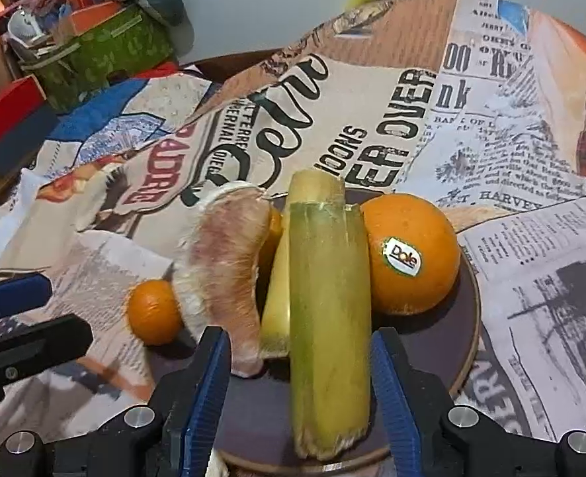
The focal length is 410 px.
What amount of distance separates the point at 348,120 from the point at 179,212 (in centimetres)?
19.5

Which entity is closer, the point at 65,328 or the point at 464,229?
the point at 65,328

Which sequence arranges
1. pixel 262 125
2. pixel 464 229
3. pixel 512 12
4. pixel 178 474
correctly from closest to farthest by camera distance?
pixel 178 474 < pixel 464 229 < pixel 262 125 < pixel 512 12

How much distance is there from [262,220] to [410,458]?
0.508 feet

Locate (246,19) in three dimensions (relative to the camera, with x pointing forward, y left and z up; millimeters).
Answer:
(1454, 186, 867)

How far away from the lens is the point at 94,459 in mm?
62

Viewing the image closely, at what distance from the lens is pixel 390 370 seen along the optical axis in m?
0.097

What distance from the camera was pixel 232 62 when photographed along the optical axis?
92.4cm

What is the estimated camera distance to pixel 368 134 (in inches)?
15.07

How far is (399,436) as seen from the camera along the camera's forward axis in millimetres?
80

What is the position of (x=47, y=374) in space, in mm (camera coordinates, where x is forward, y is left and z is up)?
(231, 167, -92)

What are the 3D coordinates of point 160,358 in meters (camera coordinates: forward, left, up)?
(0.220, 0.076, -0.069)

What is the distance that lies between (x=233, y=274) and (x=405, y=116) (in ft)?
0.876

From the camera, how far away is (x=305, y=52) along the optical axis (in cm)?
57.0

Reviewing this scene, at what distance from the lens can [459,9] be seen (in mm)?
484

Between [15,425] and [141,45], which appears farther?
[141,45]

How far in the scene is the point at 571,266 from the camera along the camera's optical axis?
8.31 inches

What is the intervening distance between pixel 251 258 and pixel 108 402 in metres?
0.128

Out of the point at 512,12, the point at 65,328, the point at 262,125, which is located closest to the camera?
the point at 65,328

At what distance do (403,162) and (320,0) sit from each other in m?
1.251

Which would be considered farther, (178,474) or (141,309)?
(141,309)

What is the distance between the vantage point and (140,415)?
7.6cm

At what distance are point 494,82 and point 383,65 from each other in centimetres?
13.4
